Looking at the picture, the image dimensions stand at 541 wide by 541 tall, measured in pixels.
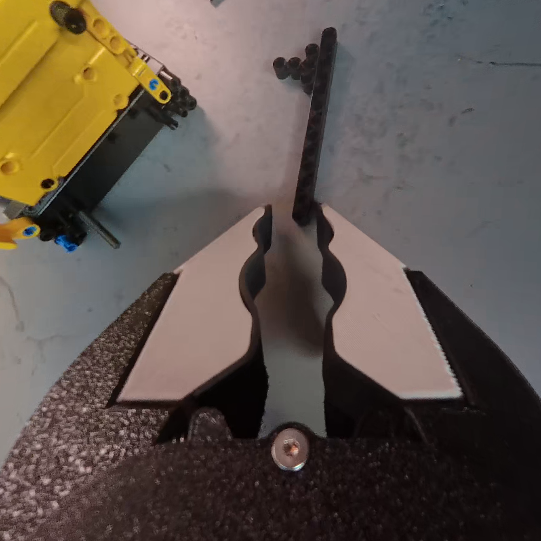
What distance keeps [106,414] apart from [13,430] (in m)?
0.162

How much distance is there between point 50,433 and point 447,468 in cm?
6.7

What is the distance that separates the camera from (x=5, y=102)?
4.62 inches

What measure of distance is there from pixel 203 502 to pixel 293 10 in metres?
0.215

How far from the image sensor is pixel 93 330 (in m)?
0.180

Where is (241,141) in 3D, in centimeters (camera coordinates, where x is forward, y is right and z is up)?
(16.9, -1.4, 7.0)

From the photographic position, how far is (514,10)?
0.445 ft

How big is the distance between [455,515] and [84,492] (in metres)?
0.054

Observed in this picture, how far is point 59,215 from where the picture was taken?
17.3 cm

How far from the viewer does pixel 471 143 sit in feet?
0.449

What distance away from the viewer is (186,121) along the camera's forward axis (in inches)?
7.07

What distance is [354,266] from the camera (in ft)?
0.320

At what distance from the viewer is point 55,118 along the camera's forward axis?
133mm

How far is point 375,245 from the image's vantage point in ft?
0.342

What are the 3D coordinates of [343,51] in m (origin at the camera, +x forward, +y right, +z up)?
(0.158, 0.039, 0.116)

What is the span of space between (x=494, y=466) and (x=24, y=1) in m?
0.163

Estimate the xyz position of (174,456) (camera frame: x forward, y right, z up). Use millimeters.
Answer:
(56, -14, -28)
